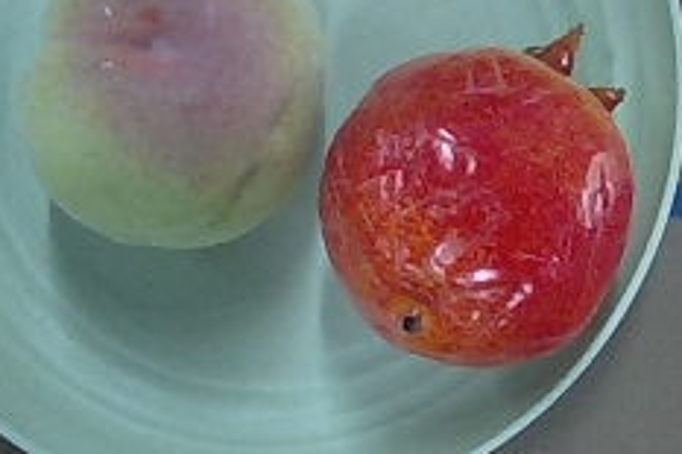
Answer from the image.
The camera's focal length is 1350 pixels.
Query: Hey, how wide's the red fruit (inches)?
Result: Roughly 2.9in
